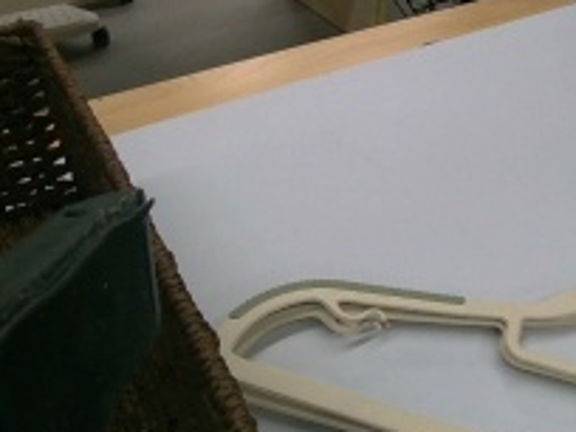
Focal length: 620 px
Which is the far one, the spot at 526,326 or the spot at 388,38?
Answer:
The spot at 388,38
Is the spot at 204,21 nearer the camera than the spot at 230,320 is?
Answer:
No
Between the spot at 204,21 and the spot at 120,360, how far is it (cm)?
Answer:
208.1 cm
How far from the camera would you say the spot at 120,360 is (cm)?
Answer:
8.8 cm
